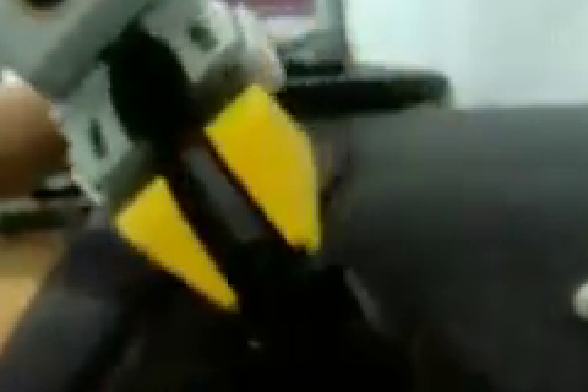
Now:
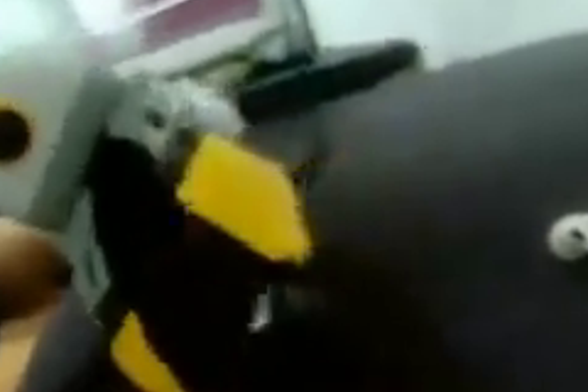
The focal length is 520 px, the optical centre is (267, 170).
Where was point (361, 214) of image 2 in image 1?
[383, 232]
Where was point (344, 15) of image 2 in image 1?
[385, 37]
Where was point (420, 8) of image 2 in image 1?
[459, 48]
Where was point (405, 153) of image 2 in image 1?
[431, 183]
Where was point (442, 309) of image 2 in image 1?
[461, 343]
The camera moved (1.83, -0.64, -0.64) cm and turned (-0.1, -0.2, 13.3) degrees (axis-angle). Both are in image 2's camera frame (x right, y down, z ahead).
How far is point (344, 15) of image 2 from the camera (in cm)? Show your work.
Same point in image 1: (385, 37)
Lens distortion: too large to triangulate
Estimated depth: about 182.1 cm
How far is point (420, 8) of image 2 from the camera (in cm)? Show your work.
Same point in image 1: (459, 48)
Lens distortion: too large to triangulate
Estimated depth: about 124.2 cm
